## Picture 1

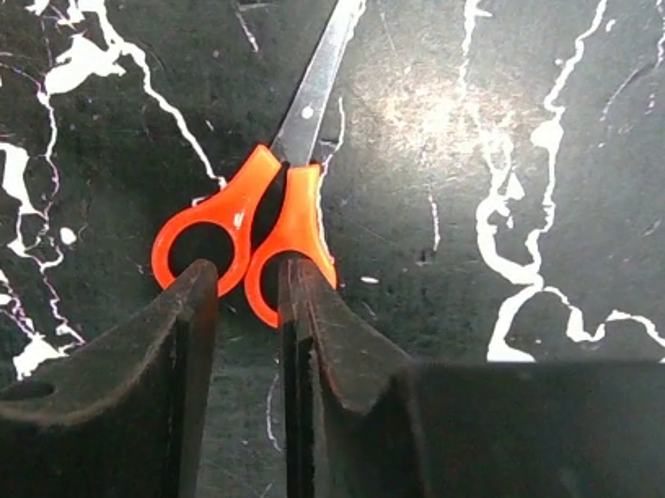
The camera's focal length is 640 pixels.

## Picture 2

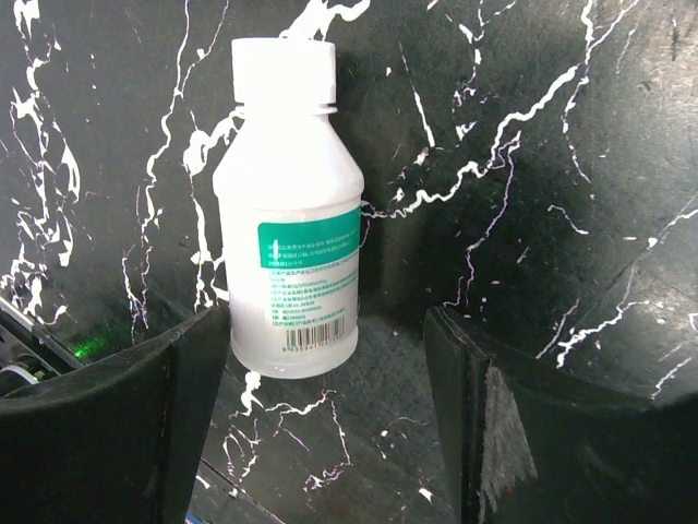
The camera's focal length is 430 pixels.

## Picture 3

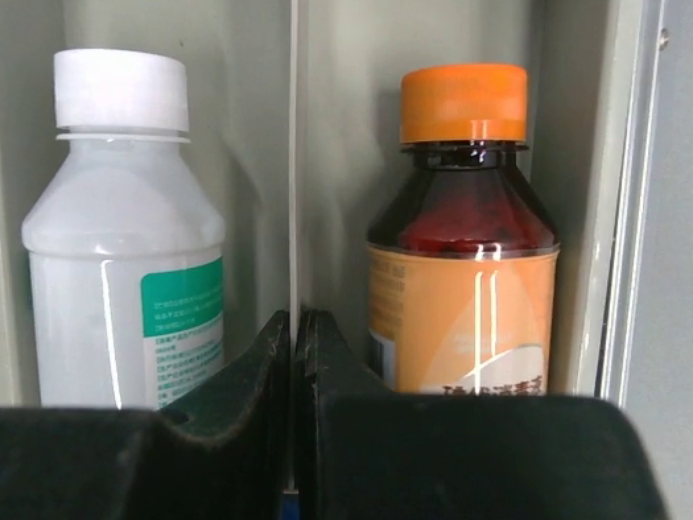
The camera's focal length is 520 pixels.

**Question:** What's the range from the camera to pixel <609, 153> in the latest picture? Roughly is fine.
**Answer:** 11 centimeters

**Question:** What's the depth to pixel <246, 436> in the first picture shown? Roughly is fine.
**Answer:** 19 centimeters

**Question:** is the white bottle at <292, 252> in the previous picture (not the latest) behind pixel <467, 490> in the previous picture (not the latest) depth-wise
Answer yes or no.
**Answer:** Yes

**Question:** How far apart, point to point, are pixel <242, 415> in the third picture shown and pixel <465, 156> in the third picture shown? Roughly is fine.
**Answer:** 7 centimeters

